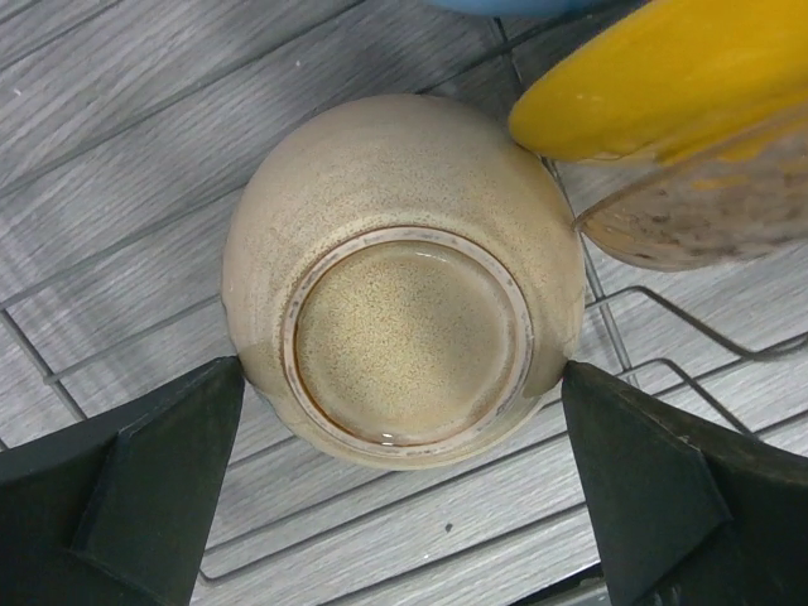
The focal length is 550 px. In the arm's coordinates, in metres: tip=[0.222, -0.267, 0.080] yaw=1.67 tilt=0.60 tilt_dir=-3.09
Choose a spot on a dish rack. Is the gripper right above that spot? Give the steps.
Dish rack: pixel (527, 47)
Spot straight below the gripper: (398, 371)
Error right in the picture ≈ 0.044 m
Error up in the picture ≈ 0.091 m
Picture right, in the arm's axes = (cos(yaw), sin(yaw)) = (cos(1.67), sin(1.67)) = (-0.099, 0.995)
Picture up, in the arm's axes = (-sin(yaw), cos(yaw)) = (-0.995, -0.099)
Move = error right × picture right + error up × picture up = 0.044 × (-0.099, 0.995) + 0.091 × (-0.995, -0.099) = (-0.095, 0.035) m
New position = tip + move = (0.222, -0.267) + (-0.095, 0.035) = (0.127, -0.232) m
Distance to move = √((-0.095)² + 0.035²) = 0.101 m
Lined up (within 0.02 m)? 0.101 ≥ 0.02, so no
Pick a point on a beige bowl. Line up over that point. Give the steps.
Beige bowl: pixel (404, 297)
Spot straight below the gripper: (398, 371)
Error right in the picture ≈ 0.001 m
Error up in the picture ≈ 0.025 m
Picture right, in the arm's axes = (cos(yaw), sin(yaw)) = (cos(1.67), sin(1.67)) = (-0.099, 0.995)
Picture up, in the arm's axes = (-sin(yaw), cos(yaw)) = (-0.995, -0.099)
Move = error right × picture right + error up × picture up = 0.001 × (-0.099, 0.995) + 0.025 × (-0.995, -0.099) = (-0.025, -0.001) m
New position = tip + move = (0.222, -0.267) + (-0.025, -0.001) = (0.197, -0.268) m
Distance to move = √((-0.025)² + (-0.001)²) = 0.025 m
Lined up already (within 0.02 m)? 0.025 ≥ 0.02, so no
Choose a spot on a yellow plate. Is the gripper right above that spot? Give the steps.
Yellow plate: pixel (698, 66)
Spot straight below the gripper: (398, 371)
Error right in the picture ≈ 0.045 m
Error up in the picture ≈ 0.071 m
Picture right, in the arm's axes = (cos(yaw), sin(yaw)) = (cos(1.67), sin(1.67)) = (-0.099, 0.995)
Picture up, in the arm's axes = (-sin(yaw), cos(yaw)) = (-0.995, -0.099)
Move = error right × picture right + error up × picture up = 0.045 × (-0.099, 0.995) + 0.071 × (-0.995, -0.099) = (-0.075, 0.038) m
New position = tip + move = (0.222, -0.267) + (-0.075, 0.038) = (0.147, -0.229) m
Distance to move = √((-0.075)² + 0.038²) = 0.084 m
Lined up (within 0.02 m)? 0.084 ≥ 0.02, so no
